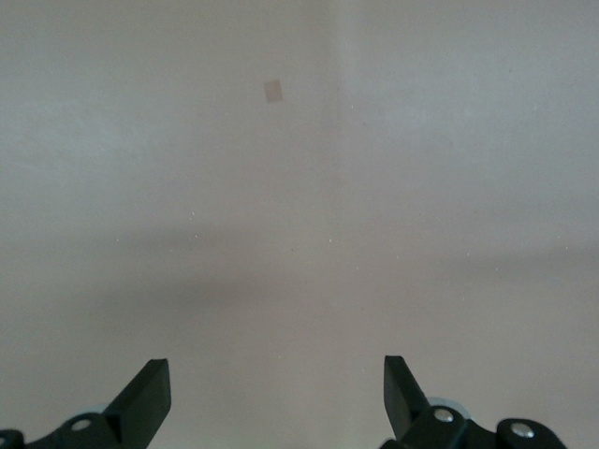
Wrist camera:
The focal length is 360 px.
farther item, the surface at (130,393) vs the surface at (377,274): The surface at (377,274)
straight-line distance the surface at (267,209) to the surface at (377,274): 20 centimeters
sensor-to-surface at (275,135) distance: 54 centimeters
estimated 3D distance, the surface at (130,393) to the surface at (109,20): 57 centimeters
